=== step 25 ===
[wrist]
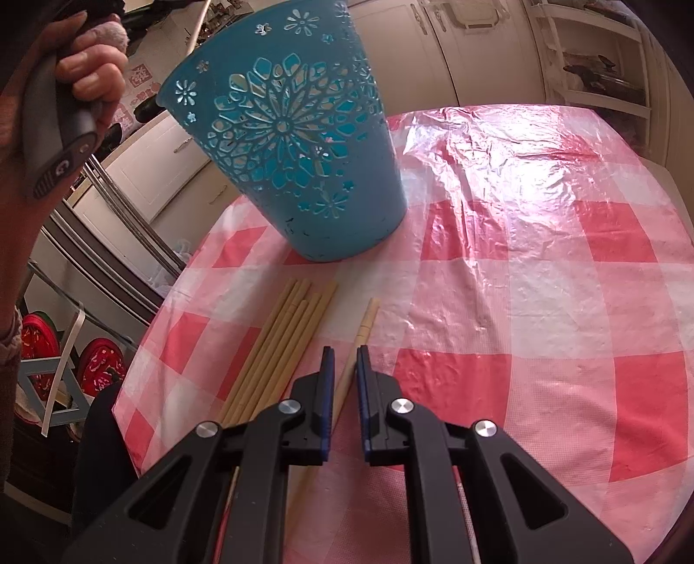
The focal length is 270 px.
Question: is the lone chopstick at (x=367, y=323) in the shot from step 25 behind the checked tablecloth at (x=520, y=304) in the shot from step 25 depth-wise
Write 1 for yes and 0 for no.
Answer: 1

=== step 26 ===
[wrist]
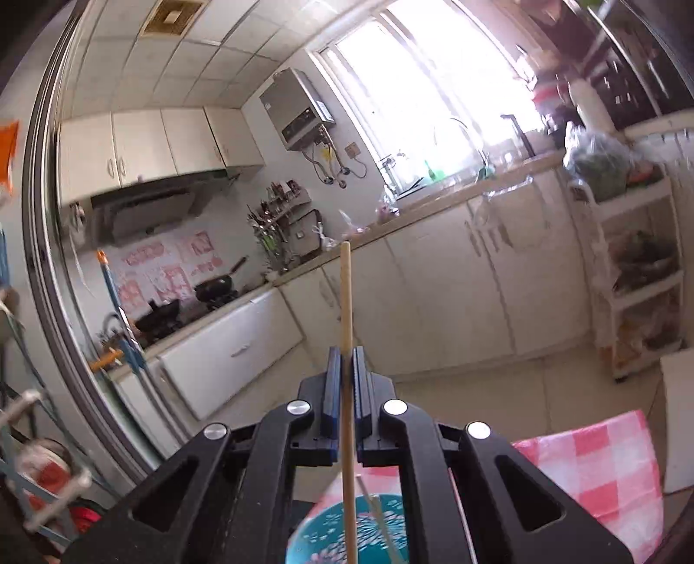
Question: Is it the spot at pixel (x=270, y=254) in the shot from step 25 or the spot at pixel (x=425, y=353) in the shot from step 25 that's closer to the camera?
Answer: spot at pixel (x=425, y=353) in the shot from step 25

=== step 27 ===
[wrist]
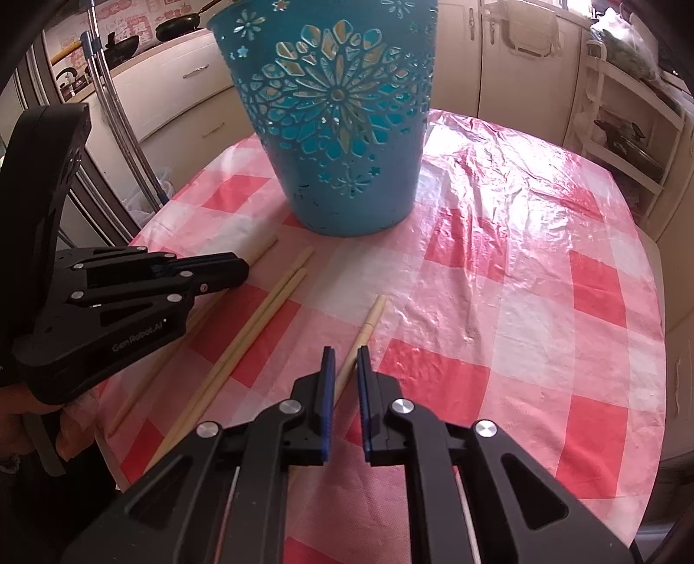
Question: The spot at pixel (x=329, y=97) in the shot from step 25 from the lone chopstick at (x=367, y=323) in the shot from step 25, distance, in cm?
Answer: 11.9

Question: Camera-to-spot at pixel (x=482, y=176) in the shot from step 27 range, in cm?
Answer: 20.4

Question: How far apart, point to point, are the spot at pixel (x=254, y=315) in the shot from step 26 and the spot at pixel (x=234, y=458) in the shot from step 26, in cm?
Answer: 130.8

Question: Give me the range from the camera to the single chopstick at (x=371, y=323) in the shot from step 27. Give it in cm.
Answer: 14.0

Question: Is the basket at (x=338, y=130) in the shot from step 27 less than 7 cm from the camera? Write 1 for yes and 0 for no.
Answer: 0

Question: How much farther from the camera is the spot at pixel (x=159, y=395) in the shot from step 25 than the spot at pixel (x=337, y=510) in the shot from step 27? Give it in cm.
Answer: 8.8

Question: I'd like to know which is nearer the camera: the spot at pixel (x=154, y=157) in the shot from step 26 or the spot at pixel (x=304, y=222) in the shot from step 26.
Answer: spot at pixel (x=154, y=157) in the shot from step 26

